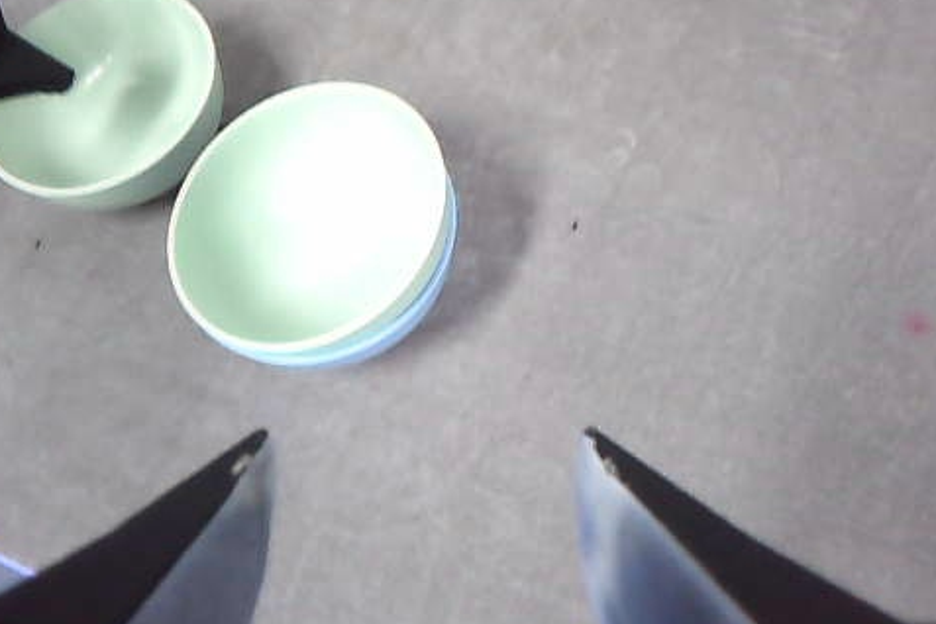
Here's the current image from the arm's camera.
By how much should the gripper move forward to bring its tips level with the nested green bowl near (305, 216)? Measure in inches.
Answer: About 12.6 in
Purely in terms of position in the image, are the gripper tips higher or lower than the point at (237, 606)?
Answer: Higher
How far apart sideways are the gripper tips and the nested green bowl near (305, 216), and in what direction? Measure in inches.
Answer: Left by 2.4 in
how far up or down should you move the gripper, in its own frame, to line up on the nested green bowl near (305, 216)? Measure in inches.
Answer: Down by 2.4 in
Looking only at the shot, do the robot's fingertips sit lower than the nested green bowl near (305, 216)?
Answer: Yes
